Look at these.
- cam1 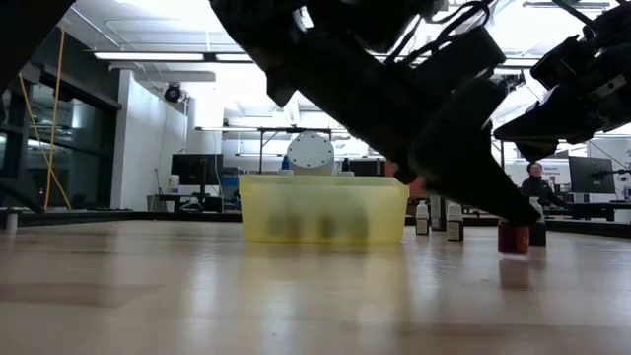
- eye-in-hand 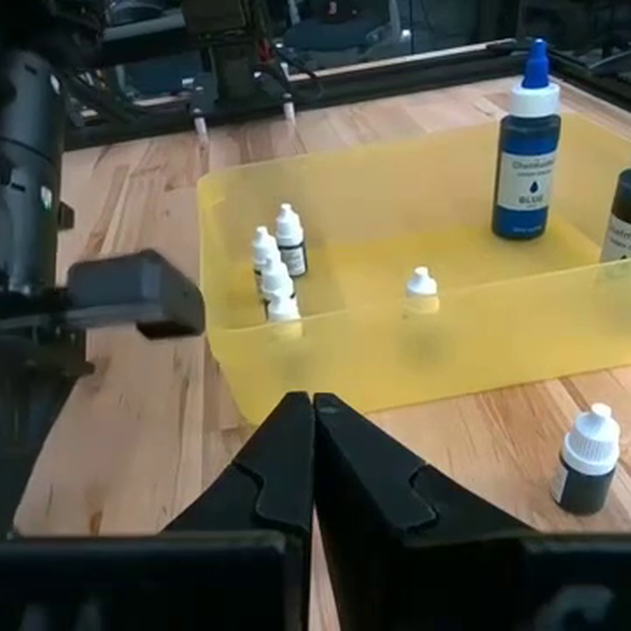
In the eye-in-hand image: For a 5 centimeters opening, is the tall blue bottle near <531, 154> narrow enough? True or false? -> True.
